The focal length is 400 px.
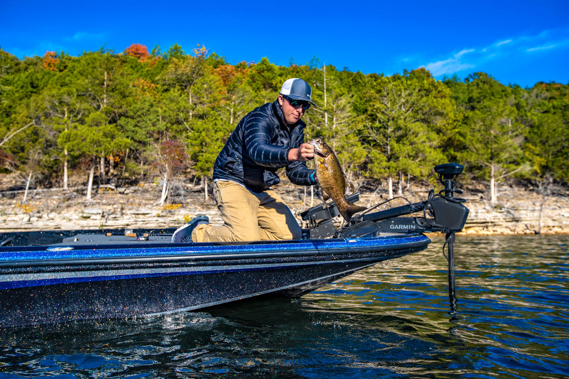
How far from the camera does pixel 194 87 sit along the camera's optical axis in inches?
1438

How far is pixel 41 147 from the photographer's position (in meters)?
34.2

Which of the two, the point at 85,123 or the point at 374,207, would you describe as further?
the point at 85,123

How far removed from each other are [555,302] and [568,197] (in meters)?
36.7

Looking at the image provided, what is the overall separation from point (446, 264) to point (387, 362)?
7334 millimetres

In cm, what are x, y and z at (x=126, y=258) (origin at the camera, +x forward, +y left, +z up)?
(407, 161, -71)

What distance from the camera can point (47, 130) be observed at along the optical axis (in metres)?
34.8

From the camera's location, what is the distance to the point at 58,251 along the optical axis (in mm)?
4031

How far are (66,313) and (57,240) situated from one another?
94.0 inches

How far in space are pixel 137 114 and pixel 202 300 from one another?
37332 mm

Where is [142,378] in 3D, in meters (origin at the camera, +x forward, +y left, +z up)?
(3.23, 1.15, -1.53)

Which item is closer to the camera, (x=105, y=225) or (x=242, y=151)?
(x=242, y=151)

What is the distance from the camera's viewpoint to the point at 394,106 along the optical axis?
35.8 m

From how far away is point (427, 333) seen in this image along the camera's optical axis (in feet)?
14.5

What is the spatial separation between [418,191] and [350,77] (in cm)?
2148

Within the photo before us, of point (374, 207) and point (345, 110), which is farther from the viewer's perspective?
point (345, 110)

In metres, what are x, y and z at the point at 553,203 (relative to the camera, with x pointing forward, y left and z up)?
(33.00, -22.15, -1.19)

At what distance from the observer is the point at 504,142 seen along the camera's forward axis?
35.3 meters

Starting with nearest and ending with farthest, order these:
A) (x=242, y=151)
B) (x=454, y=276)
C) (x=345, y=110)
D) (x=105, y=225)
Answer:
(x=242, y=151) → (x=454, y=276) → (x=105, y=225) → (x=345, y=110)

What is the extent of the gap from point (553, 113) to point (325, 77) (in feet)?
108

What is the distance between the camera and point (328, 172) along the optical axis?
360cm

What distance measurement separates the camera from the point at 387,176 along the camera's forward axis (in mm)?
34406

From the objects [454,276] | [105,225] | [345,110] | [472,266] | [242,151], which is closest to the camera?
[242,151]
